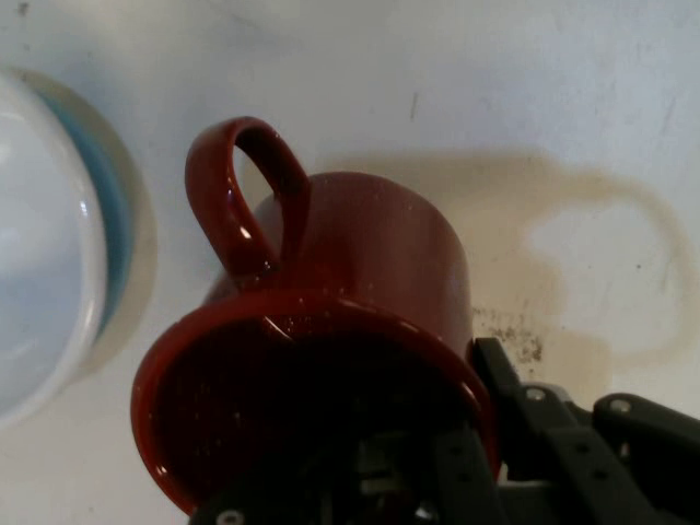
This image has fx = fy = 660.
Q: distance from camera to the surface at (601, 268)? (Unit: m) Roughly is fine. Format: JSON
A: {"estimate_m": 0.26}
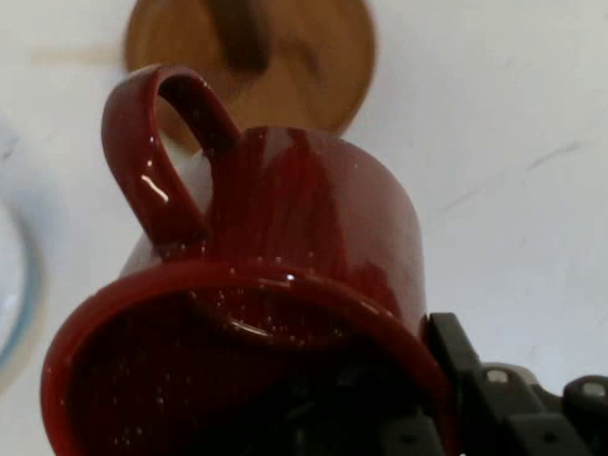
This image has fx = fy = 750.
Q: distance from camera to the surface at (115, 438)? (Unit: m) Roughly is fine. Format: JSON
A: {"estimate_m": 0.17}
